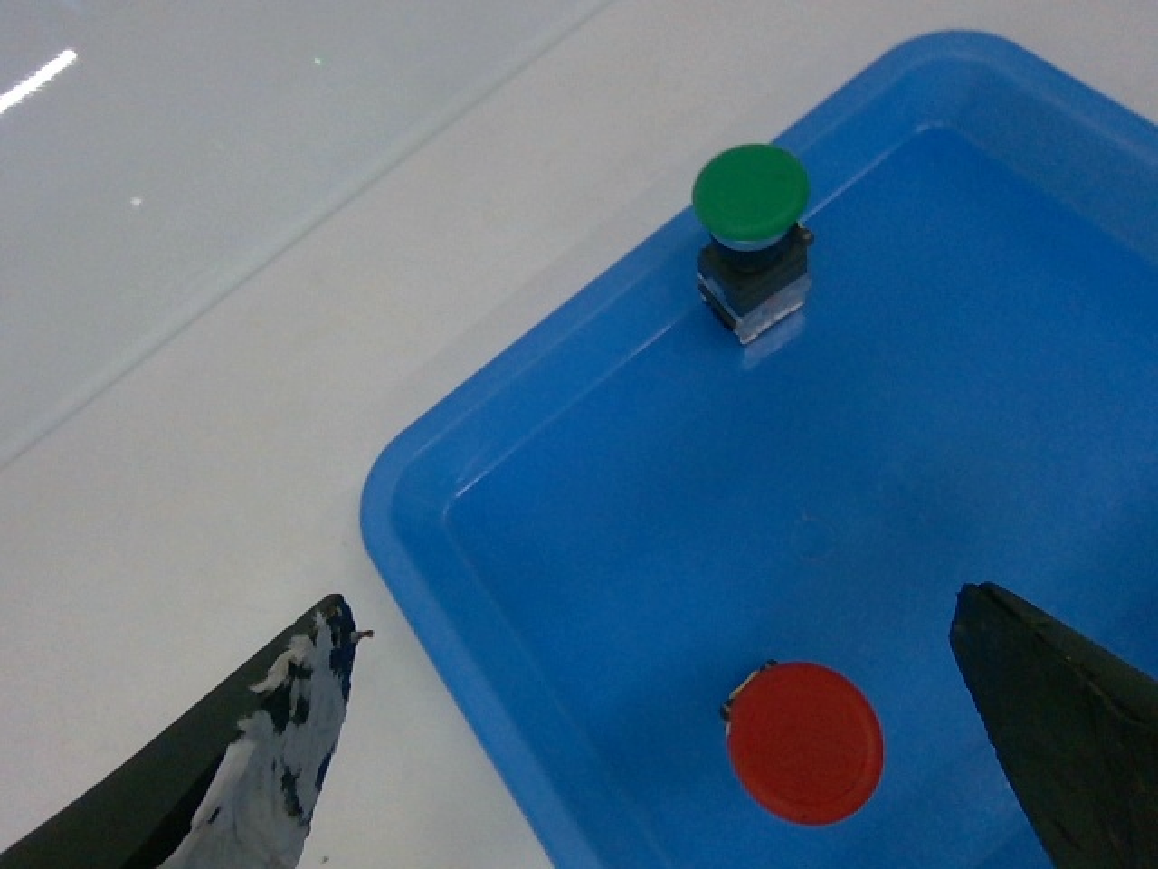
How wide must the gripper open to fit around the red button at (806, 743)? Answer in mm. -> 37 mm
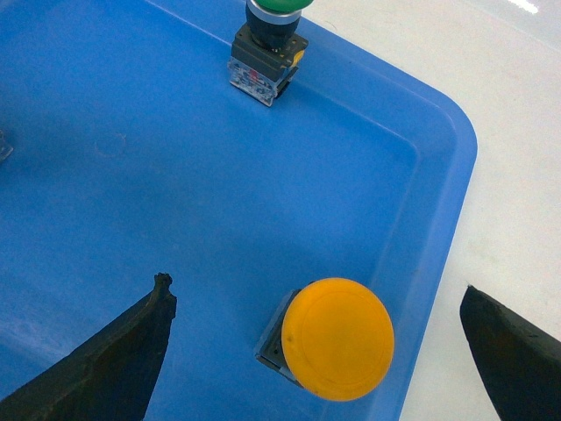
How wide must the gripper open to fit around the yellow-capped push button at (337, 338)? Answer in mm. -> 37 mm
